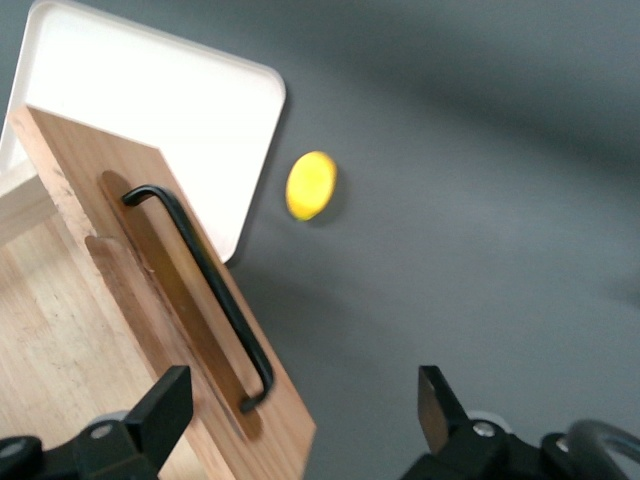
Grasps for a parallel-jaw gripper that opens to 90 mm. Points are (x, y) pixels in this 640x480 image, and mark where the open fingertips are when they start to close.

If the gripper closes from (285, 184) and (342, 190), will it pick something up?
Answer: Yes

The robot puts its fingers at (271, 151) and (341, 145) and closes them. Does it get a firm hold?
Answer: No

